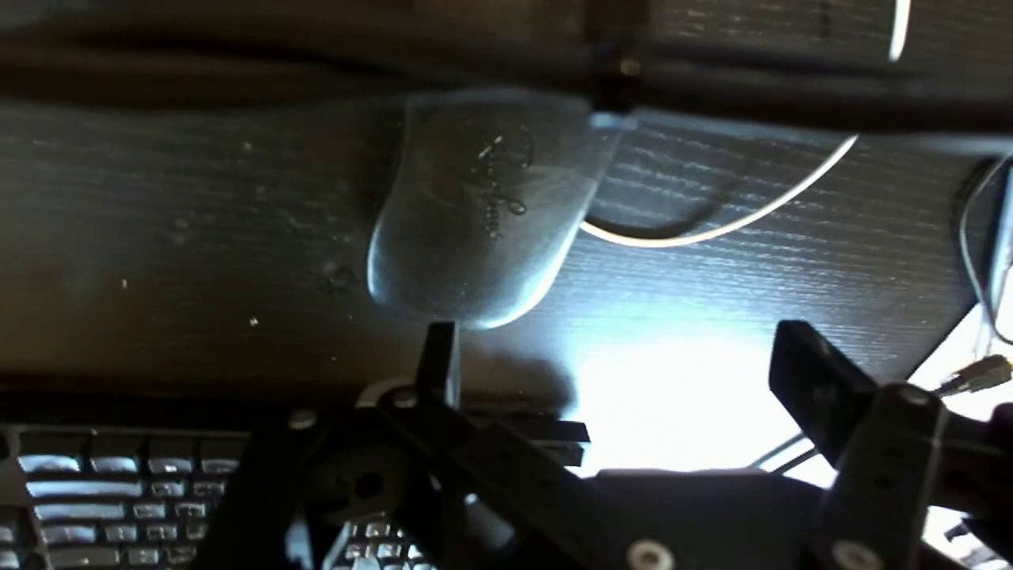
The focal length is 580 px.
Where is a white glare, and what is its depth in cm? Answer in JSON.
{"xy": [680, 396], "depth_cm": 36.7}
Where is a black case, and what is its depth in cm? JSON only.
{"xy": [483, 214], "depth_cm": 21.3}
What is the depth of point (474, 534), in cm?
10.0
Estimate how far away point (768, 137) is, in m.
0.242
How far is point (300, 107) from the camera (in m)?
0.205
